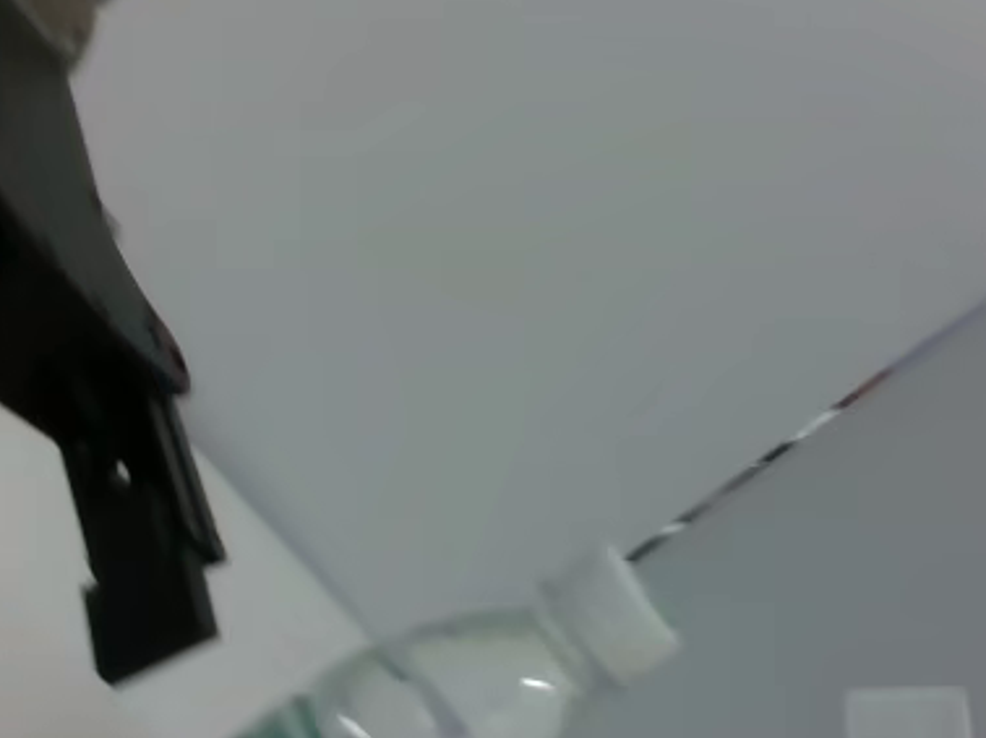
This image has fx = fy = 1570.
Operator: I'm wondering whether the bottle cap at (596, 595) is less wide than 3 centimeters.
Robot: Yes
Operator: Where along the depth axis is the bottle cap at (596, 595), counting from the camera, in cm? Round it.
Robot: 37 centimeters
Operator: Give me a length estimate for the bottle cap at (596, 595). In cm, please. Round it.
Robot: 3 centimeters
